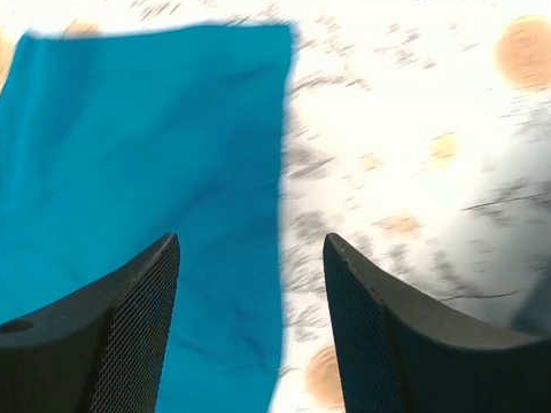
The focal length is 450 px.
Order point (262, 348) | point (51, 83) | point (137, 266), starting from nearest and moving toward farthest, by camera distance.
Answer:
point (137, 266) < point (51, 83) < point (262, 348)

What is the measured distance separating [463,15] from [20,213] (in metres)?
0.259

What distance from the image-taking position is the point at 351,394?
110 mm

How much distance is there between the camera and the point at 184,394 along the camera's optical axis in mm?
257

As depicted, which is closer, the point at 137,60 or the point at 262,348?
the point at 137,60

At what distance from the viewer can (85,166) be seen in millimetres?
237

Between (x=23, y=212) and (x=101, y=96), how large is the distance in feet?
0.251

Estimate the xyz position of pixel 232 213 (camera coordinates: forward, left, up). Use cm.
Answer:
(24.4, 2.4, -0.4)

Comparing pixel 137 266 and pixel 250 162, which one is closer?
pixel 137 266

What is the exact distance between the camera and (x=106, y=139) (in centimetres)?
23.6

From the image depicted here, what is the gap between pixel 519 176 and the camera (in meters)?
0.247

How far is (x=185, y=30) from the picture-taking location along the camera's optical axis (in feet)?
0.755

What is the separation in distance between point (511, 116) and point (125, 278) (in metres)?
0.222

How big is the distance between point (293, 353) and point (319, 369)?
18 millimetres

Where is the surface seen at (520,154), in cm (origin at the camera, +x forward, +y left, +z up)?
(24.6, -13.1, 2.8)

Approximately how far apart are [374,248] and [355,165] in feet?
0.152

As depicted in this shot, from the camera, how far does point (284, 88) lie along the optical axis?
0.236 meters

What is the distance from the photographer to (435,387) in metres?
0.059

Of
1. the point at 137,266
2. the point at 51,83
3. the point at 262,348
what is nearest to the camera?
the point at 137,266

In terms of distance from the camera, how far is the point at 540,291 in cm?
25.5

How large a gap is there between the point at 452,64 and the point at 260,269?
15.0 cm

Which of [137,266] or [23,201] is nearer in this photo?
[137,266]

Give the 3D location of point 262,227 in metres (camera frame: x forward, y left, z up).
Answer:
(0.246, 0.007, -0.011)
